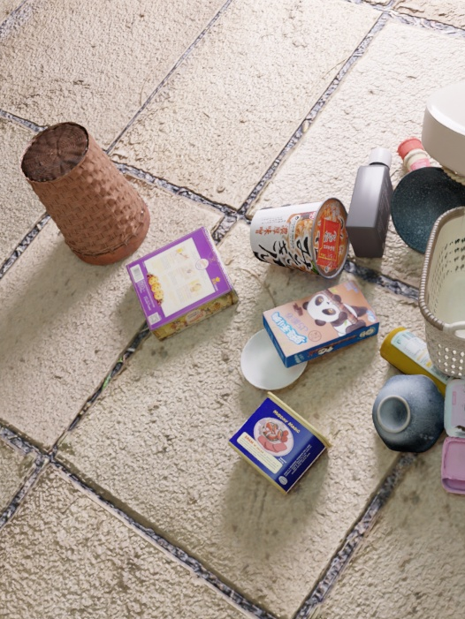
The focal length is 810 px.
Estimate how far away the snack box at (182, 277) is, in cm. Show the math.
Edges: (140, 303), (223, 263)
True size ≈ 14.8 cm
Apparent size = √((223 − 140)² + (303 − 263)²) = 92 px
Distance from the camera = focal length × true size / apparent size = 810 × 14.8 / 92 = 130.3 cm
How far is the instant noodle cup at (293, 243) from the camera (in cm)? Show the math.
Edges: (249, 238), (348, 238)
True size ≈ 15.2 cm
Apparent size = 348 − 249 = 99 px
Distance from the camera = focal length × true size / apparent size = 810 × 15.2 / 99 = 124.4 cm
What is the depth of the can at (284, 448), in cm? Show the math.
Edges: (248, 417), (310, 467)
True size ≈ 11.0 cm
Apparent size = √((310 − 248)² + (467 − 417)²) = 80 px
Distance from the camera = focal length × true size / apparent size = 810 × 11.0 / 80 = 111.4 cm
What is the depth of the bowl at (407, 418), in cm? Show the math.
Edges: (407, 374), (407, 452)
True size ≈ 10.4 cm
Apparent size = 452 − 374 = 78 px
Distance from the camera = focal length × true size / apparent size = 810 × 10.4 / 78 = 108.0 cm
